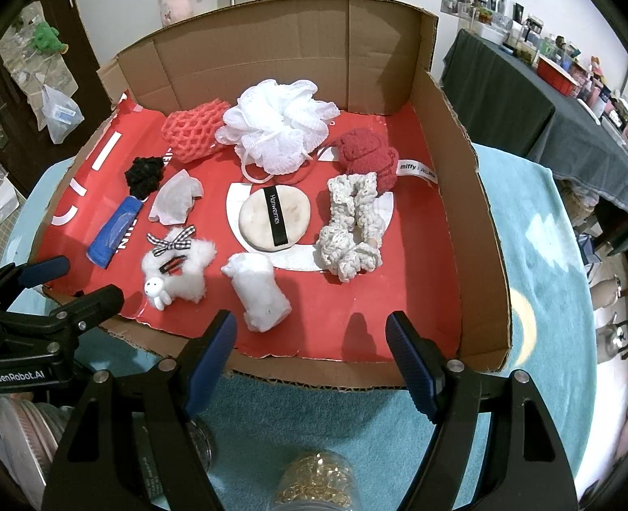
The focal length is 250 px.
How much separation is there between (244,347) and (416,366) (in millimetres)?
102

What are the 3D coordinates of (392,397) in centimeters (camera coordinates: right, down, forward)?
(4.9, 8.8, 13.2)

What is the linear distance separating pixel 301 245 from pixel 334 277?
3.3cm

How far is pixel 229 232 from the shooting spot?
183mm

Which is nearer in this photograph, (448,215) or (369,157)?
(448,215)

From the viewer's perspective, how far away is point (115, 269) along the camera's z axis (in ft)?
0.570

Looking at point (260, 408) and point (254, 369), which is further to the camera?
point (260, 408)

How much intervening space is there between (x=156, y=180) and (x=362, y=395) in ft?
0.846

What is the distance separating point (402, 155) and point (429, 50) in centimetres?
10.9

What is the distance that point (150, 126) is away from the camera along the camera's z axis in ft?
0.778

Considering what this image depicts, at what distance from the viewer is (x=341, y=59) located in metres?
0.190

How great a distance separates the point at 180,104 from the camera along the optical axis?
243mm

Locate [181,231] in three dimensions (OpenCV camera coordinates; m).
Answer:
(-0.100, -0.018, 0.171)

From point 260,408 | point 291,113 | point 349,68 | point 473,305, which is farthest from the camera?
point 349,68

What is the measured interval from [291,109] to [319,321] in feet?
0.524

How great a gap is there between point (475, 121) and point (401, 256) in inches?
32.88

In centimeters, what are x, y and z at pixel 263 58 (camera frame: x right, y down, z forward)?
(-5.0, -20.0, 19.4)

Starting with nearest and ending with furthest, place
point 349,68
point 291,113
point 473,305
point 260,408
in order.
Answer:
1. point 473,305
2. point 260,408
3. point 291,113
4. point 349,68

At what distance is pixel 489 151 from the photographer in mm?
230

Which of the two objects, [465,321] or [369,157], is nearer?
[465,321]

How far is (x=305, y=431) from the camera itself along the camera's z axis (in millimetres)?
125

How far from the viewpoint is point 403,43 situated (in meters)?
0.161

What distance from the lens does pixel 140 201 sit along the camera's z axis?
20.0 cm
